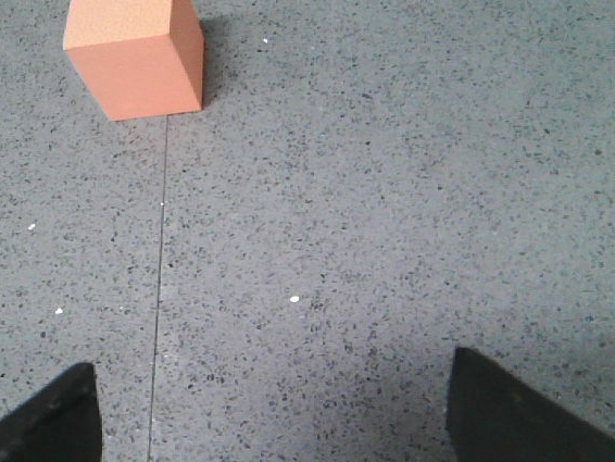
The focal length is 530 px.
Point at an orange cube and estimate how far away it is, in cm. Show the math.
Position in the image: (135, 51)
Edge pixels: (71, 60), (202, 60)
Apparent size = 202 - 71 = 131 px
Physical size: about 7.9 cm
Depth = focal length * physical size / apparent size = 530 * 7.9 / 131 = 32.0 cm
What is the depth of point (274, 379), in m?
0.258
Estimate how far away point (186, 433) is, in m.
0.254
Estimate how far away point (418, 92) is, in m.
0.316
